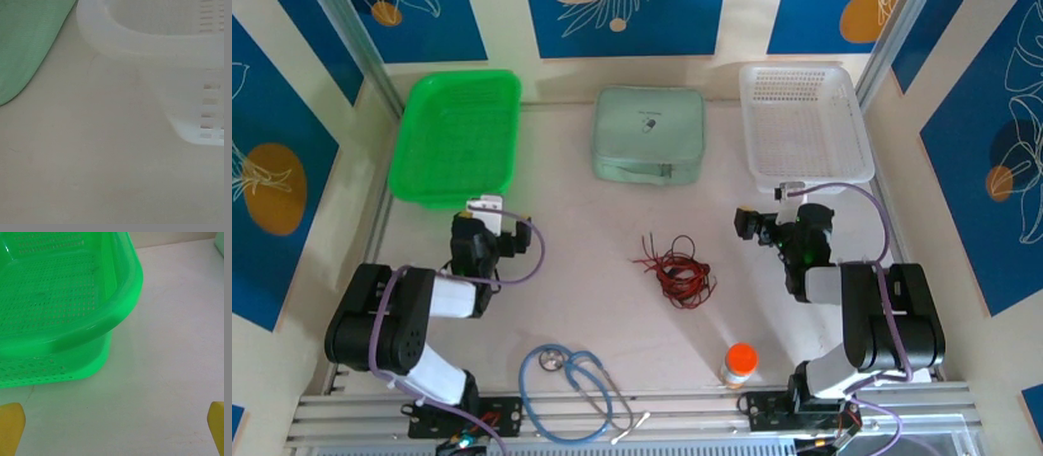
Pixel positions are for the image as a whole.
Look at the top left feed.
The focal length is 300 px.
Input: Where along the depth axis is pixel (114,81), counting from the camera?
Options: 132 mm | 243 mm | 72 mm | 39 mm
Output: 243 mm
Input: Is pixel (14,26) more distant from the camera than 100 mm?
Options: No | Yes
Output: Yes
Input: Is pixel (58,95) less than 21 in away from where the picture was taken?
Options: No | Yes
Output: Yes
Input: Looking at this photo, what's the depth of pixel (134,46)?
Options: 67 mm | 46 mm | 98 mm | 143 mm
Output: 98 mm
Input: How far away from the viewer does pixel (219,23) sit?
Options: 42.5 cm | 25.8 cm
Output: 25.8 cm
